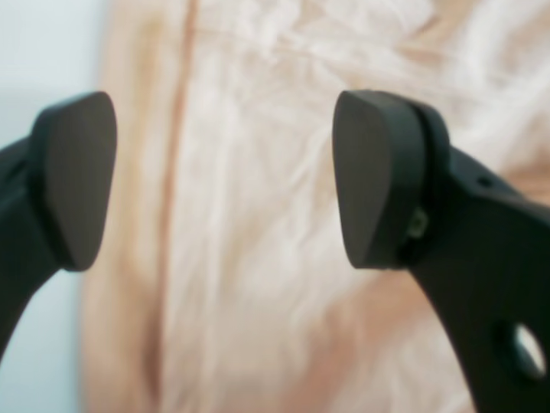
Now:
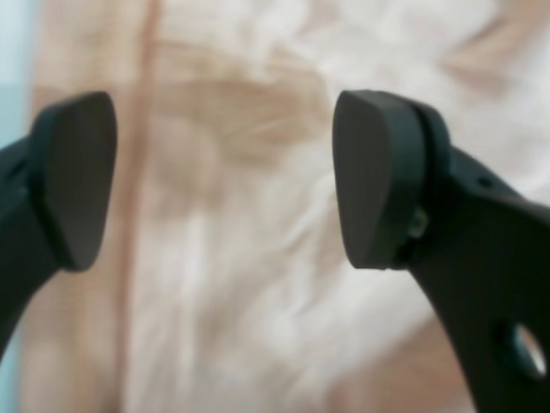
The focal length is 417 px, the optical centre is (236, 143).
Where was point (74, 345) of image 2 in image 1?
[127, 267]
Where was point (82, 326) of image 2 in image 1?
[134, 251]
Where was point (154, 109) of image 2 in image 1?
[192, 81]
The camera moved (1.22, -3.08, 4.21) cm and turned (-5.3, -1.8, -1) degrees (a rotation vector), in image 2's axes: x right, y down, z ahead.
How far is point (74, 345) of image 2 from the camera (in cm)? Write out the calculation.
In image 1: (127, 267)
Lens distortion: small
With the camera's turn undone = (127, 267) rotated by (5.3, 1.8, 1) degrees = (141, 224)
Shift in y = 224 - 345 = -121 px
Pixels from centre = 224 - 143 = 81 px
Depth = (focal length * move down - pixels from centre * move ahead) / shift = (417 * (-3.08) - 81 * 4.21) / (-121) = (-1284.36 - 341.01) / (-121) = -1625.37 / (-121) = 13.4 cm
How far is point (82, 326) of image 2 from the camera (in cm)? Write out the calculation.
In image 1: (134, 251)
Lens distortion: small
With the camera's turn undone = (134, 251) rotated by (5.3, 1.8, 1) degrees = (148, 208)
Shift in y = 208 - 326 = -118 px
Pixels from centre = 208 - 143 = 65 px
Depth = (focal length * move down - pixels from centre * move ahead) / shift = (417 * (-3.08) - 65 * 4.21) / (-118) = (-1284.36 - 273.65) / (-118) = -1558.01 / (-118) = 13.2 cm
